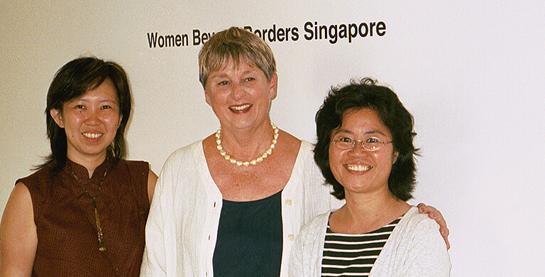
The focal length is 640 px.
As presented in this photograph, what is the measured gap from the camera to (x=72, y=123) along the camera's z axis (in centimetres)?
229

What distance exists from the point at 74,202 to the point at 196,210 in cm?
48

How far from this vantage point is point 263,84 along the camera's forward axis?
2.12m

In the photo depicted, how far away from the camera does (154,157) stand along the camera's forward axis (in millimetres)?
3014

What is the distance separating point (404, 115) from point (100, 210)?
3.76 ft

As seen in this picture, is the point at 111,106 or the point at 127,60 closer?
the point at 111,106

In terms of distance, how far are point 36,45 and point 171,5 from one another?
3.10 ft

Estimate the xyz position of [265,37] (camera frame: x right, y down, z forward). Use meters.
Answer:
(-0.03, -0.42, 2.65)

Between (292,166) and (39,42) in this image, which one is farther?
(39,42)

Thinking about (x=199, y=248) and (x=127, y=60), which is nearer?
(x=199, y=248)

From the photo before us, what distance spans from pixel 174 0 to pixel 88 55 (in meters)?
0.60

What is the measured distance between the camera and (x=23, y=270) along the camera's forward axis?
89.4 inches

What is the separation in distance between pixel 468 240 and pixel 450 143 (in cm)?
35

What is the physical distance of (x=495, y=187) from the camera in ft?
7.25

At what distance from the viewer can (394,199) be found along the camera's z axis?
1.99 metres

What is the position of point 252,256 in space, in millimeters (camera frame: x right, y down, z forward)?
(-66, 385, 2089)

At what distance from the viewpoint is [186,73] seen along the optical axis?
113 inches

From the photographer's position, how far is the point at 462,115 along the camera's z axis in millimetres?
2256

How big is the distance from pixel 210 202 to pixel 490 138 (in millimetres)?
976

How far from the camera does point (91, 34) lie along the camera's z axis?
3.19m

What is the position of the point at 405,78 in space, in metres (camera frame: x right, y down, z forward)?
(0.48, -0.22, 2.34)
